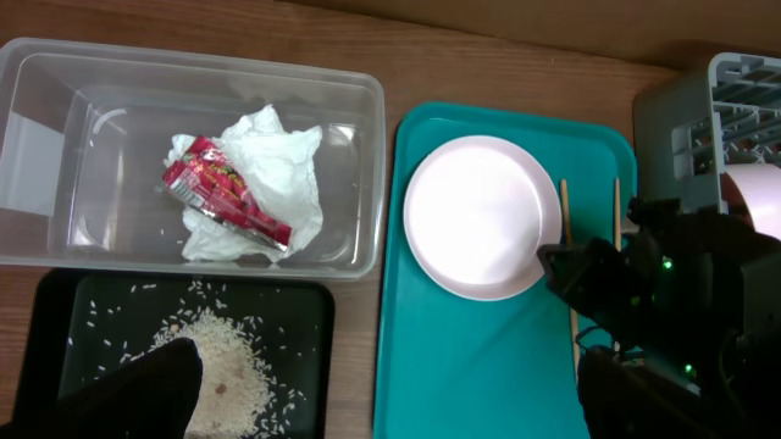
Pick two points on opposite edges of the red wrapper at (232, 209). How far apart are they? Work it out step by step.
True span ≈ 11.4 cm
Opposite edges: (181, 158), (268, 244)
Apparent span = √((268 - 181)² + (244 - 158)²) = 122 px
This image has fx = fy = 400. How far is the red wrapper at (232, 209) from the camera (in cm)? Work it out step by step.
Distance from the camera = focal length × true span / apparent span = 400 × 11.4 / 122 = 37.4 cm
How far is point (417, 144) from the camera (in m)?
0.468
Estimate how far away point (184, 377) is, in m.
0.088
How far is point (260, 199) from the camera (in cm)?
40.7
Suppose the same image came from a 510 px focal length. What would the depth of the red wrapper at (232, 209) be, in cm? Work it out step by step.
Distance from the camera = focal length × true span / apparent span = 510 × 11.4 / 122 = 47.7 cm
